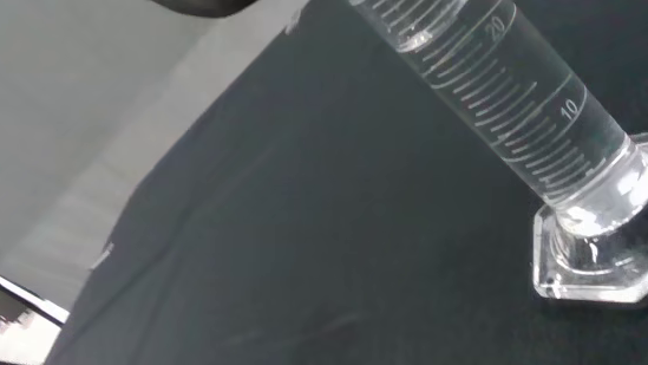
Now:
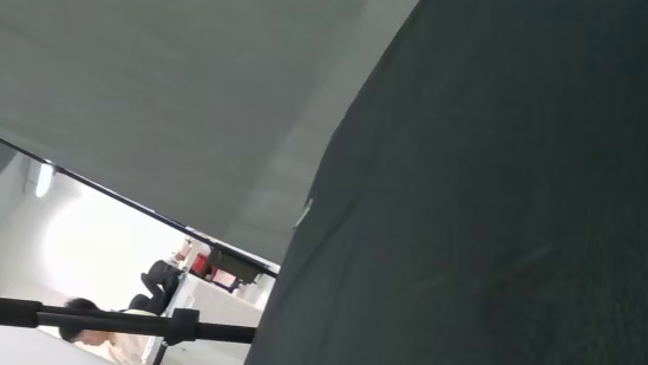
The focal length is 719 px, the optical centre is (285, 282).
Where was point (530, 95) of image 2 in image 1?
[338, 186]
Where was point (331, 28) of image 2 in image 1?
[140, 80]
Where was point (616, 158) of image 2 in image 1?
[408, 251]
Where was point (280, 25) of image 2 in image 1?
[88, 66]
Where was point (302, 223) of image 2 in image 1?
[100, 266]
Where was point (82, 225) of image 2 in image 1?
out of view
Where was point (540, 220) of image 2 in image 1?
[343, 292]
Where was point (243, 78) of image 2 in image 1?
[42, 109]
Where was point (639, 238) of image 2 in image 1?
[423, 316]
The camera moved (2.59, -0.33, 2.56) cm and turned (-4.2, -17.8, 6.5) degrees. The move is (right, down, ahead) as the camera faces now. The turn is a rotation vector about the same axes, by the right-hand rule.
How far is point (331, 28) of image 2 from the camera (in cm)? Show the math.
Match in image 1: (140, 80)
Lens distortion: small
With the camera's turn undone = (140, 80) rotated by (4.2, 17.8, -6.5) degrees = (339, 31)
Disparity in x = 339 - 331 = 8 px, too small to triangulate
Estimated depth ~ 168.2 cm
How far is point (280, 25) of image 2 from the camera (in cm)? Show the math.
Match in image 1: (88, 66)
Lens distortion: small
With the camera's turn undone = (88, 66) rotated by (4.2, 17.8, -6.5) degrees = (288, 28)
Disparity in x = 288 - 280 = 8 px, too small to triangulate
Estimated depth ~ 168.4 cm
